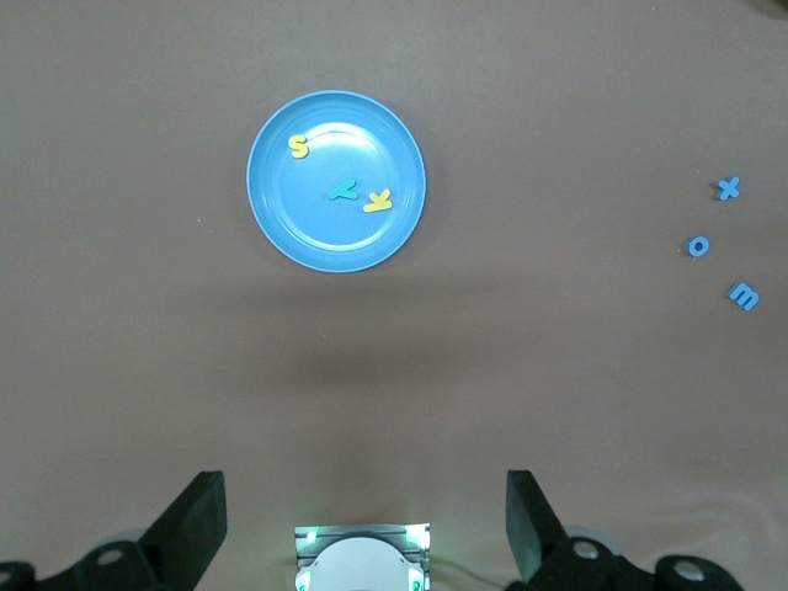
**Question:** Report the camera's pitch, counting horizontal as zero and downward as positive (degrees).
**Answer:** 74

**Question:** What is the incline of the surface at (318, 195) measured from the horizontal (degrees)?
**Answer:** 2

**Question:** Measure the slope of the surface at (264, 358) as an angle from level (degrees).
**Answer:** 0

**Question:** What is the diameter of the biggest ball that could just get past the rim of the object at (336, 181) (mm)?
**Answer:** 186

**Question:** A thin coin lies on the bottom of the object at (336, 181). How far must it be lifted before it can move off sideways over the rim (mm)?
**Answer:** 17

